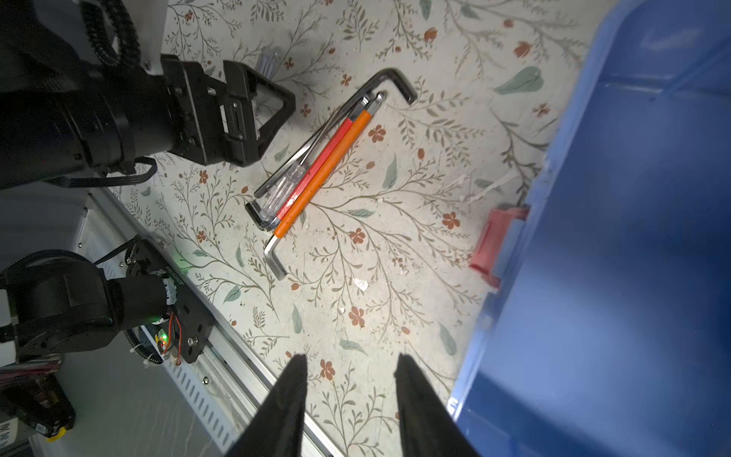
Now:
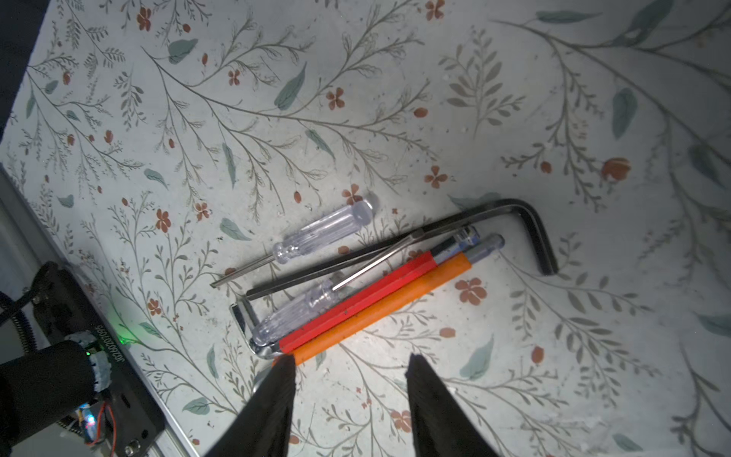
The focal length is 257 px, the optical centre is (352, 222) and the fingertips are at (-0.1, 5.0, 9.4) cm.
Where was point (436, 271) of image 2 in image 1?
[354, 127]
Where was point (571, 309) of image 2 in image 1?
[431, 117]
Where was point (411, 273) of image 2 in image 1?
[341, 133]
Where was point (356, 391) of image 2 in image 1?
[327, 230]
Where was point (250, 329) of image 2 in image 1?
[258, 214]
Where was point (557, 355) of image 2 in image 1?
[431, 148]
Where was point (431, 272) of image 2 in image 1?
[351, 128]
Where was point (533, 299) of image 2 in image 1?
[410, 122]
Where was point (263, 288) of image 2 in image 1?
[262, 184]
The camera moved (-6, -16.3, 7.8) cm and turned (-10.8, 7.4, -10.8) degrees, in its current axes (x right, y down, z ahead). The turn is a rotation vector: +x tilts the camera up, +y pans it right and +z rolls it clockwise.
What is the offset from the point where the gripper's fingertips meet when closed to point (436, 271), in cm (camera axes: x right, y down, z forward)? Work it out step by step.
In image 1: (354, 127)
Lens distortion: small
Without the rotation = (354, 127) rotated by (10.8, -7.4, 10.8) degrees = (344, 66)
Disparity in y = 66 - 271 = -205 px
Pixels from centre = 66 - 222 = -156 px
Depth = (focal length * move down - pixels from centre * move ahead) / disparity = (257 * (-16.3) - (-156) * 7.8) / (-205) = (-4189.1 - (-1216.8)) / (-205) = -2972.3 / (-205) = 14.5 cm
Right of the camera: about 4.8 cm
Down from the camera: about 2.6 cm
Offset = (right, down, depth) - fingertips = (4.8, 2.6, 14.5) - (-0.1, 5.0, 9.4) = (4.9, -2.4, 5.1) cm
Is that point where the fingertips would close? no
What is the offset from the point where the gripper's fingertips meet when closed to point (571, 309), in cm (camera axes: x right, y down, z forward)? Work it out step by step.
In image 1: (431, 117)
Lens distortion: small
Without the rotation = (431, 117) rotated by (10.8, -7.4, 10.8) degrees = (425, 76)
Disparity in y = 76 - 309 = -233 px
Pixels from centre = 76 - 222 = -146 px
Depth = (focal length * move down - pixels from centre * move ahead) / disparity = (257 * (-16.3) - (-146) * 7.8) / (-233) = (-4189.1 - (-1138.8)) / (-233) = -3050.3 / (-233) = 13.1 cm
Right of the camera: about 11.2 cm
Down from the camera: about 4.2 cm
Offset = (right, down, depth) - fingertips = (11.2, 4.2, 13.1) - (-0.1, 5.0, 9.4) = (11.3, -0.8, 3.7) cm
Is that point where the fingertips would close? no
